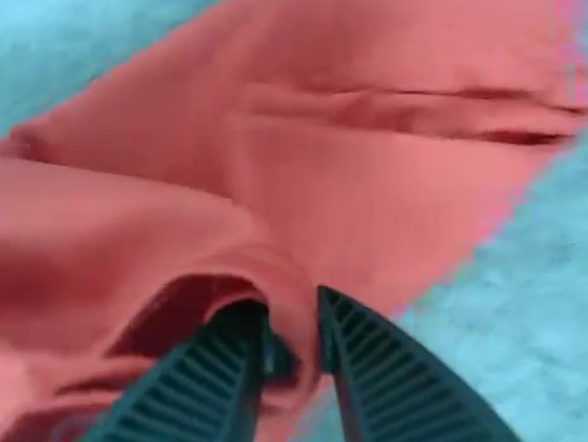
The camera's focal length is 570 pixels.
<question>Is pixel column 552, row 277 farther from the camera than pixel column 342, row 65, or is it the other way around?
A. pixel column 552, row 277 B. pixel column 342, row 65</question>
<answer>A.</answer>
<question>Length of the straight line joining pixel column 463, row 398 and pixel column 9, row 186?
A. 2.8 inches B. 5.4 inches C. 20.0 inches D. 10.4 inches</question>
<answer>B.</answer>
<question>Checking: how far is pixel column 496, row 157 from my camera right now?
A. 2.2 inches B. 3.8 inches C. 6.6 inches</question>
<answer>C.</answer>
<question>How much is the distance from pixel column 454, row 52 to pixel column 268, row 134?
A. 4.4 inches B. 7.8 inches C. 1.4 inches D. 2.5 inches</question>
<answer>D.</answer>
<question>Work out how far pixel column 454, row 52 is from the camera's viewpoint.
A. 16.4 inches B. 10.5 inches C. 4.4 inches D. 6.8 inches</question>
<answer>D.</answer>
